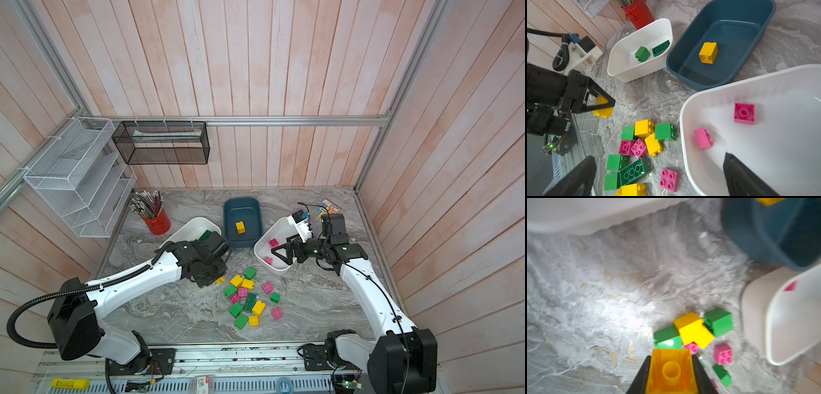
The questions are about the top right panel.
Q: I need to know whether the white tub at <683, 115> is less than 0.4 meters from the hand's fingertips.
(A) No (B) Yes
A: (B)
